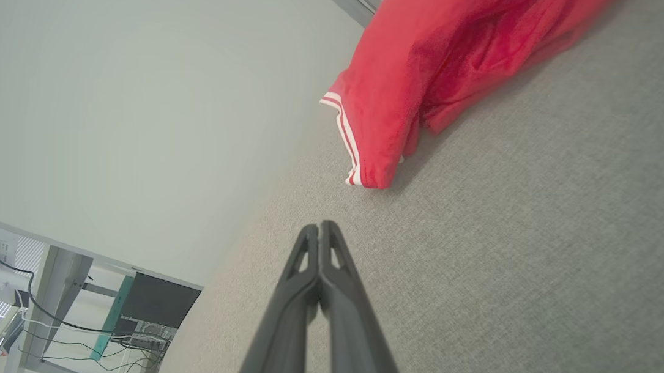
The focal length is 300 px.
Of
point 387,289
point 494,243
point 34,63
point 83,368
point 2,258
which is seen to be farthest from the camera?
point 83,368

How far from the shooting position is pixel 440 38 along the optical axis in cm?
18.0

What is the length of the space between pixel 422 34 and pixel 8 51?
0.77 meters

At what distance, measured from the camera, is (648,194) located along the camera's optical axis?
4.64 inches

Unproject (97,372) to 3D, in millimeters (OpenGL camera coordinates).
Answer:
(-927, -741, -1124)

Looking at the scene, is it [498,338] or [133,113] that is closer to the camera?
[498,338]

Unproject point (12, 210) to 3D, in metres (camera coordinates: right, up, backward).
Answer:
(-0.762, -0.059, -0.654)

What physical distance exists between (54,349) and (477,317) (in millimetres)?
1537

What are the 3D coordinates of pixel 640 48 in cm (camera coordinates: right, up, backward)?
(14.4, 6.5, -13.9)

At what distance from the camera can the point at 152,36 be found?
58.7 centimetres

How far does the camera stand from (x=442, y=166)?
0.21 m

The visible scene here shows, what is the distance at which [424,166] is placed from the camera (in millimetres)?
219

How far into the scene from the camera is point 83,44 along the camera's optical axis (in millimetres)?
553

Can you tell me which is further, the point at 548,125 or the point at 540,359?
the point at 548,125

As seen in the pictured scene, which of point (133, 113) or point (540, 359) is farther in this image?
point (133, 113)

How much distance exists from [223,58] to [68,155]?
41.8cm

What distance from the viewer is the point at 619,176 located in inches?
5.02

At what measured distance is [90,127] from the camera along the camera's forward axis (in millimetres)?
631

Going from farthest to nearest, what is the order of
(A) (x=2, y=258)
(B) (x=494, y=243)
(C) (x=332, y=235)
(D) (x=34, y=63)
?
(A) (x=2, y=258) > (D) (x=34, y=63) > (B) (x=494, y=243) > (C) (x=332, y=235)

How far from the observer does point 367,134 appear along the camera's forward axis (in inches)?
9.03

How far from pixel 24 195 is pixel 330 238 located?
908 millimetres

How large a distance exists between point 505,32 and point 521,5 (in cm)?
1.7

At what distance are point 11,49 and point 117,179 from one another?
1.064 feet
